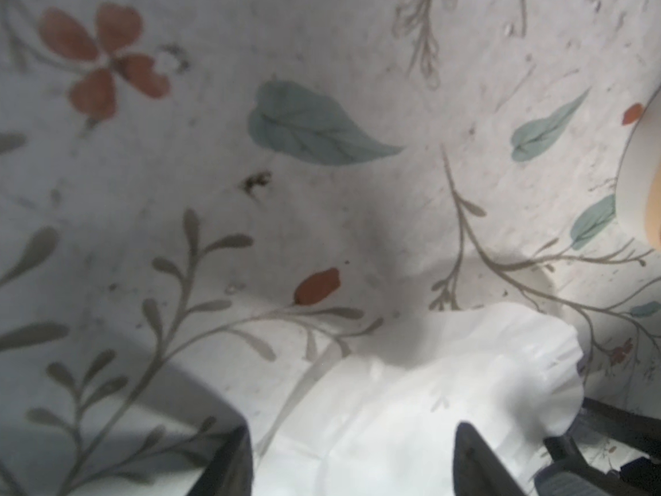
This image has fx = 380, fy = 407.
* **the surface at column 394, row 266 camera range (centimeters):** 9
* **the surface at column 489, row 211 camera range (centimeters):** 10
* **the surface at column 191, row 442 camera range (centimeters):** 9
